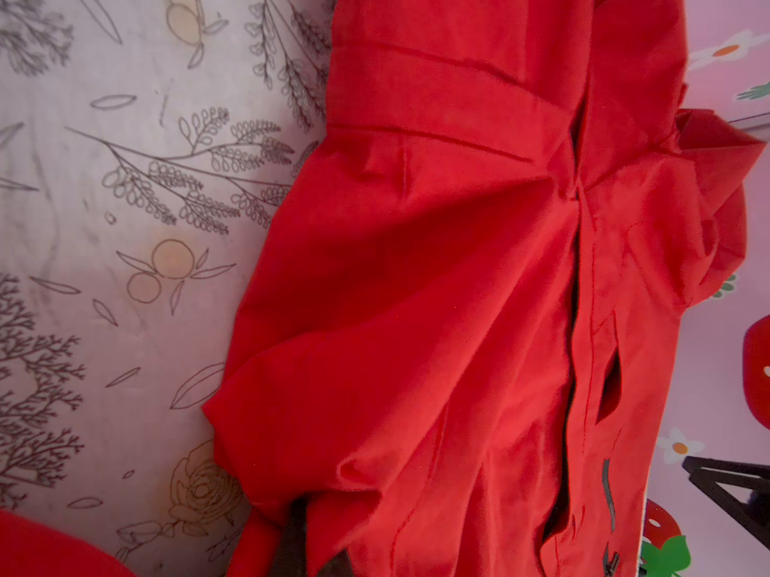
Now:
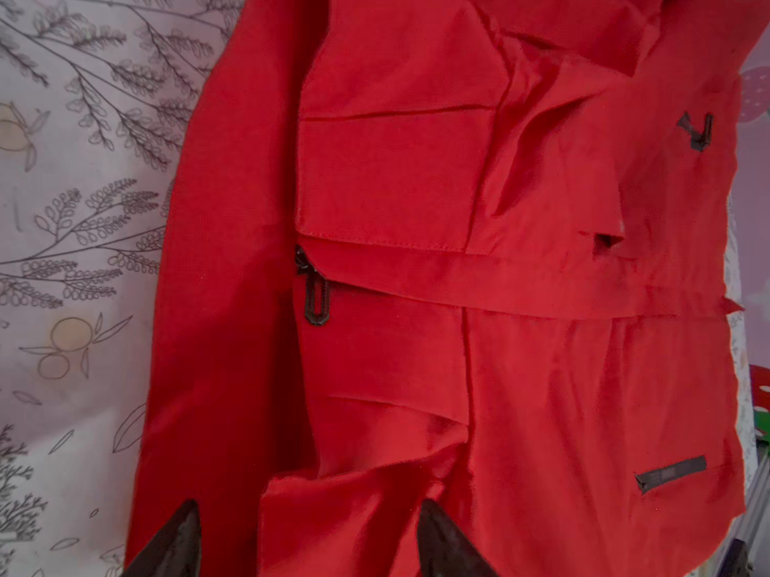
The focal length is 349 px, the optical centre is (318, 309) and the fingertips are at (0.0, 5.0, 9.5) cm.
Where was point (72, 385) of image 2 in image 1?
[155, 316]
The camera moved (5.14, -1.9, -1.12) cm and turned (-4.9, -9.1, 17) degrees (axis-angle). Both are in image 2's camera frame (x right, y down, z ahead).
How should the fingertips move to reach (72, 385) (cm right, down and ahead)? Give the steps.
In image 1: (155, 316)
Lens distortion: small
Corrected for the turn = (155, 316) rotated by (4.9, 9.1, -17) degrees = (222, 324)
Shift in x = 222 - 72 = 150 px
Pixels from centre = 222 - 318 = -96 px
Depth = (focal length * move right - pixels from centre * move ahead) / shift = (349 * 5.14 - (-96) * (-1.12)) / 150 = (1793.86 - 107.52) / 150 = 1686.34 / 150 = 11.2 cm
Right of the camera = (x - centre x) * depth / focal length = (72 - 318) * 11.2 / 349 = -7.9 cm
Down from the camera = (y - centre y) * depth / focal length = (385 - 309) * 11.2 / 349 = 2.4 cm
From the fingertips = (right, down, depth) - fingertips = (-7.9, 2.4, 11.2) - (0.0, 5.0, 9.5) = (-7.9, -2.6, 1.7) cm
Would the fingertips close on that exact spot? no
